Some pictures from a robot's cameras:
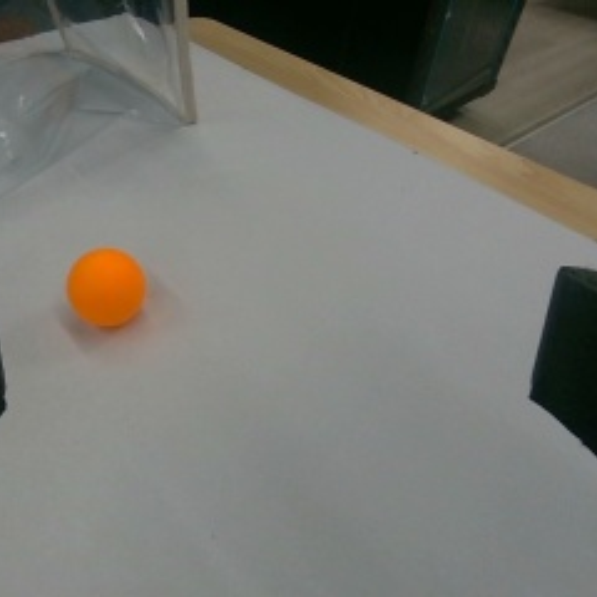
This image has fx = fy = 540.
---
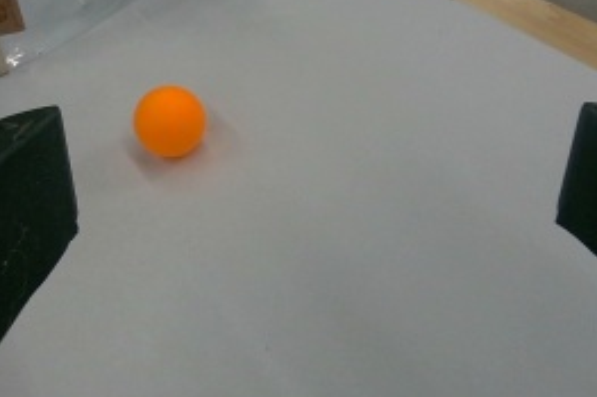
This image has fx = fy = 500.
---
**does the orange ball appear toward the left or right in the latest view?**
left

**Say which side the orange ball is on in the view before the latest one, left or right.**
left

